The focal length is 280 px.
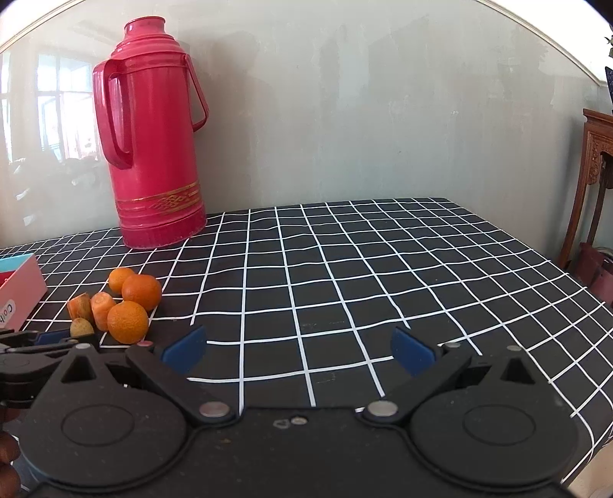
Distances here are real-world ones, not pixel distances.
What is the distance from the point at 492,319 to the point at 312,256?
212mm

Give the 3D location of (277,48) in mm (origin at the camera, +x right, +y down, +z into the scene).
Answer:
(-37, -367, 396)

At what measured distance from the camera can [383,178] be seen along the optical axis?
0.528 m

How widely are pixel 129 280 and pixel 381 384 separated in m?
0.232

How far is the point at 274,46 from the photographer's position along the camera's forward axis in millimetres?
394

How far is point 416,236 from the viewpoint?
0.378 meters

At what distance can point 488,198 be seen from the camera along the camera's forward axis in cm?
58.3

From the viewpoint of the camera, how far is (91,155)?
1.374 feet

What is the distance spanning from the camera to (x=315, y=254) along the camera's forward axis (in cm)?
34.1

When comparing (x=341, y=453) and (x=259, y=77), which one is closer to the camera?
(x=341, y=453)

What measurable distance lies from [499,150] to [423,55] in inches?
11.79

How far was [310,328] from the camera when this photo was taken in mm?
227

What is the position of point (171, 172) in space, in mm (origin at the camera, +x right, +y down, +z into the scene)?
(-176, -120, 352)

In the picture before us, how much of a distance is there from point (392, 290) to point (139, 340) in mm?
237

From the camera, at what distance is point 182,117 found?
33.9 centimetres

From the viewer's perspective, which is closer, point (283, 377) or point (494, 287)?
point (283, 377)

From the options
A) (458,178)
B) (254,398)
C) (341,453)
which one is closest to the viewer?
(341,453)

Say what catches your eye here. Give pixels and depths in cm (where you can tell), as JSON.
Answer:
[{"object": "wooden stand", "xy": [580, 185]}, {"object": "table", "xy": [382, 268], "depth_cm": 30.8}]
